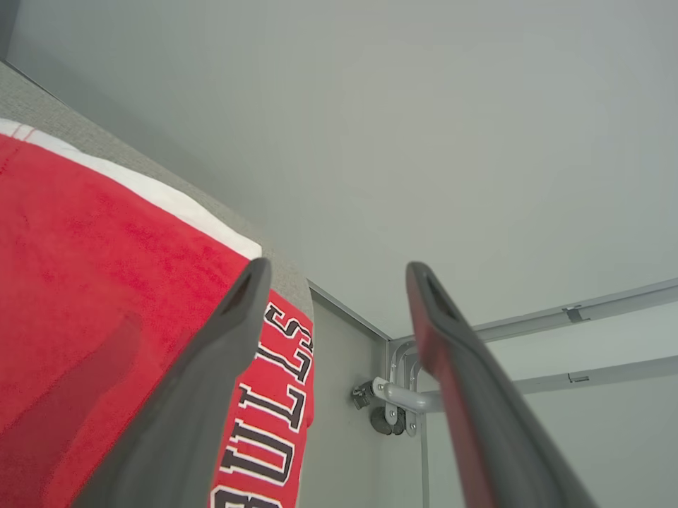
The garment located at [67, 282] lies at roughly 15.9cm from the camera.
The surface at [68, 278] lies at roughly 16.0cm from the camera.
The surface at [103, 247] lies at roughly 17.6cm from the camera.
